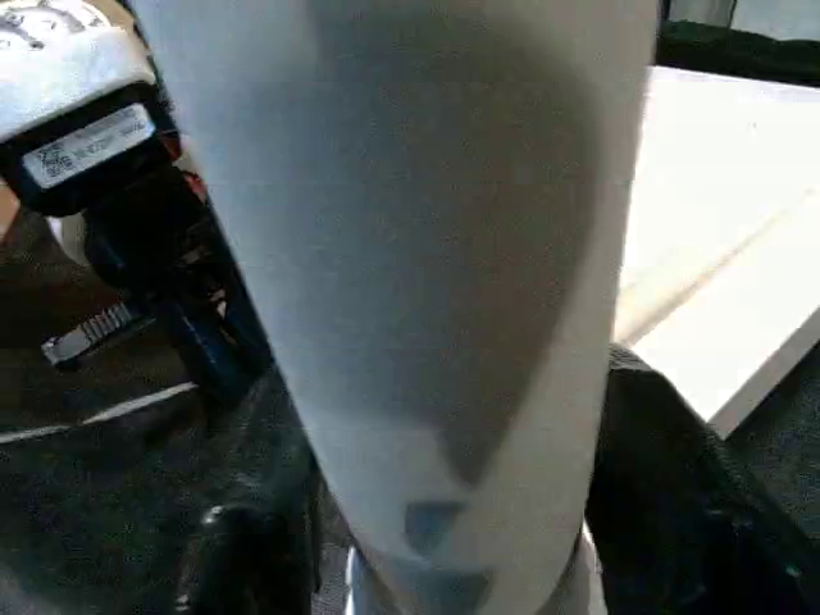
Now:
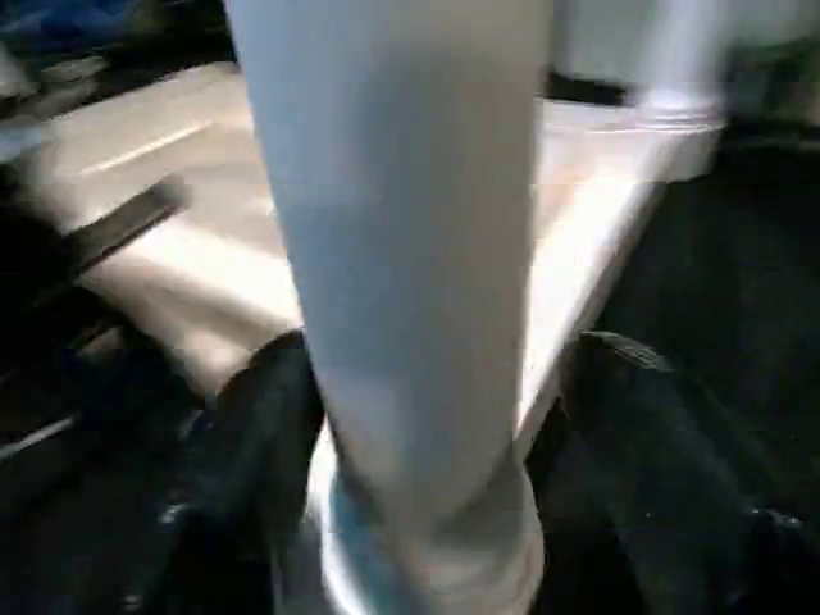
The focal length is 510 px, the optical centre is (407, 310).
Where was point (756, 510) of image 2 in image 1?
on the gripper
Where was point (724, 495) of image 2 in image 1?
on the gripper
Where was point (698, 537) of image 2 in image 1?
on the gripper
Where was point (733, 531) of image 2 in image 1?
on the gripper
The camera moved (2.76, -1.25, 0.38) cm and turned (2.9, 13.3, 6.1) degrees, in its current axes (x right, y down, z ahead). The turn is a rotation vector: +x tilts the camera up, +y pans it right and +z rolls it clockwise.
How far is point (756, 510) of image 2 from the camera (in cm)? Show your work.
In image 1: it moves with the camera, so can't triangulate
Depth ≈ 6.0 cm
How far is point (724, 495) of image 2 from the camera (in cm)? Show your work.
In image 1: it moves with the camera, so can't triangulate
Depth ≈ 6.3 cm
